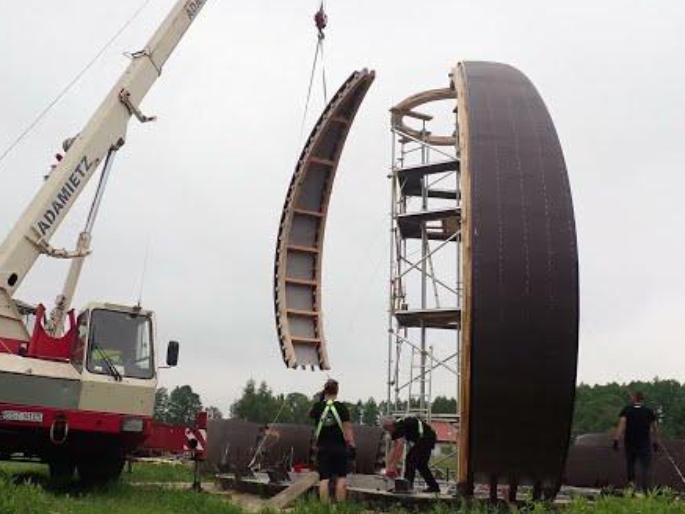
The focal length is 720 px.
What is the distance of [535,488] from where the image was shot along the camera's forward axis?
30.9 feet

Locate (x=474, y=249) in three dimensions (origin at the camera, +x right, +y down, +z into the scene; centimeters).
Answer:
(169, -8, 938)

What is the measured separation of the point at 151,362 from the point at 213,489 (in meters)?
4.16

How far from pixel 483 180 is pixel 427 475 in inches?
185

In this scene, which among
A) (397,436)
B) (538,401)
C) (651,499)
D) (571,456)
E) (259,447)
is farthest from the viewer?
(259,447)

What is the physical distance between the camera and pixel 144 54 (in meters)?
14.5

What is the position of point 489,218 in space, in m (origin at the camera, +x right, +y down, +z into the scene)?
(1.92, -0.50, 9.54)

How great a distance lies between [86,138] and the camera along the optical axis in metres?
13.3

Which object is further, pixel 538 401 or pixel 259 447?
pixel 259 447

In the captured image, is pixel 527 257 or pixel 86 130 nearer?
pixel 527 257

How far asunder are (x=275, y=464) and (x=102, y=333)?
7.68 meters

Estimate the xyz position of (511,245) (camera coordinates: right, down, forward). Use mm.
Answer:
(2185, -145, 9431)

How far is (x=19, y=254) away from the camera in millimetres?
12058

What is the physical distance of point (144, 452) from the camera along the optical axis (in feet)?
46.7

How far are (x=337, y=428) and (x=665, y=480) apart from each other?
6.90m

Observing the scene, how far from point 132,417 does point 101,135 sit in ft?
18.9

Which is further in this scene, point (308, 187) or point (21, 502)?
point (308, 187)

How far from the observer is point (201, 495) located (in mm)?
10577

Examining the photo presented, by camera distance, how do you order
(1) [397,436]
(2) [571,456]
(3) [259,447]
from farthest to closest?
(3) [259,447] → (2) [571,456] → (1) [397,436]

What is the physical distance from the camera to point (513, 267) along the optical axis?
9345 millimetres

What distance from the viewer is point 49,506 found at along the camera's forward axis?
6329 millimetres

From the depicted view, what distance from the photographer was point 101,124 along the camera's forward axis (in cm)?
1360

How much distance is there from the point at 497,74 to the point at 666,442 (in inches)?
344
